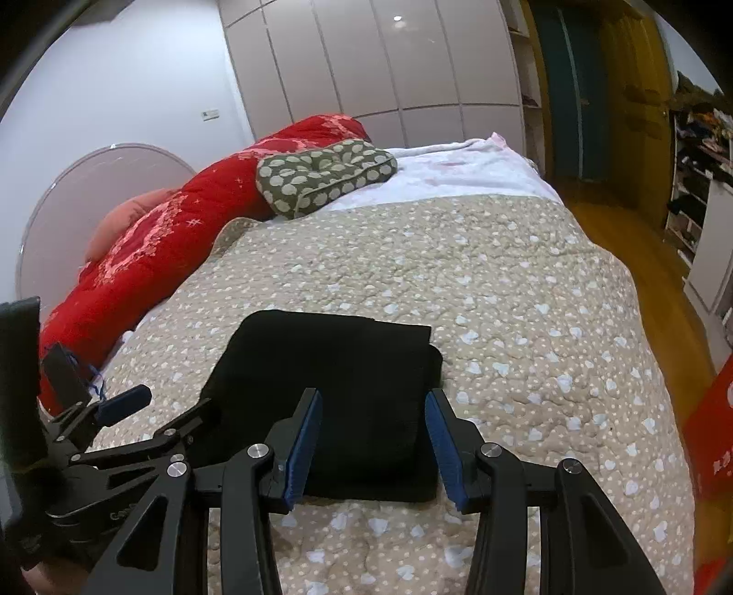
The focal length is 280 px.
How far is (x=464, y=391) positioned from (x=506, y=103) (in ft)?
6.698

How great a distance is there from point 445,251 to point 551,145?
2612mm

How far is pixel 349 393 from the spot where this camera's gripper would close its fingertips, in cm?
6.2

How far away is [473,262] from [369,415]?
10.31 inches

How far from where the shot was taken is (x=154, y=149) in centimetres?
108.3

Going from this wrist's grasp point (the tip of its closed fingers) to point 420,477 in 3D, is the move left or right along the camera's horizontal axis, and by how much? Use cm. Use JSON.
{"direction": "right", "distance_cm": 3.2}

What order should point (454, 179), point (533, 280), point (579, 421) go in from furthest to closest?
point (454, 179)
point (533, 280)
point (579, 421)

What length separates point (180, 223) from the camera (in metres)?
0.552

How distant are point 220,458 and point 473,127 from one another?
6.971ft

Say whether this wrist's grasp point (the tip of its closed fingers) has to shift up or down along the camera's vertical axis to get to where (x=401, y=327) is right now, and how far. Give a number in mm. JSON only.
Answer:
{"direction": "up", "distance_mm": 35}

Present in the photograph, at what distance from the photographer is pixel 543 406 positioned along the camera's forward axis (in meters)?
0.187

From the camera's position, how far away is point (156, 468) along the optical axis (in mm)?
81

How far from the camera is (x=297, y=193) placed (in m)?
0.620

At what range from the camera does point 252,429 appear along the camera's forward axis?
0.609 feet

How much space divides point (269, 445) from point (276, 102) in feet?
8.241

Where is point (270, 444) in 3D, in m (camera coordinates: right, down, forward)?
(-0.032, 0.039, 0.083)

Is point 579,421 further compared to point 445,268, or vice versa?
point 445,268

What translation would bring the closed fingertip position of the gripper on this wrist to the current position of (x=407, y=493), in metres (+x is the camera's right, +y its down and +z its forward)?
(0.024, 0.071, 0.028)

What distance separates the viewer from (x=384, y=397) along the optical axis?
18.2cm

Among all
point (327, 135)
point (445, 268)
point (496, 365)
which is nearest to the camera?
point (496, 365)

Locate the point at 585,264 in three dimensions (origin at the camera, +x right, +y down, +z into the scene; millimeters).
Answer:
(291, -81, 291)

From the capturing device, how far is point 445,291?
319 millimetres

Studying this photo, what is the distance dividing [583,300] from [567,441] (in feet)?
0.571

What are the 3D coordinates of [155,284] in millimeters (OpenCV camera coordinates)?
(-462, -88, 486)

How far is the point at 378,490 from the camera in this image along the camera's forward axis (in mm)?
161

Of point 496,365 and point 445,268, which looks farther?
point 445,268
